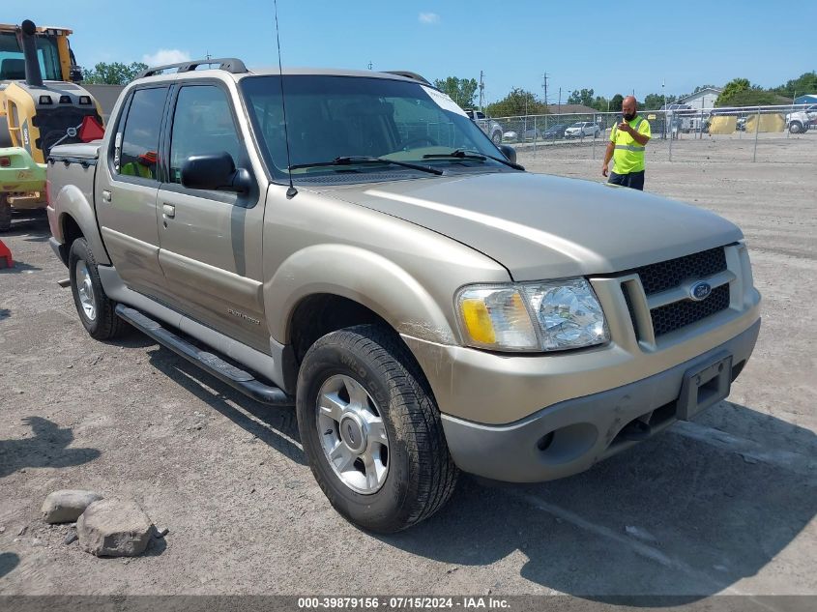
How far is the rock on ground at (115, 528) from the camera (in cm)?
302.0
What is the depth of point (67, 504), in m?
3.260
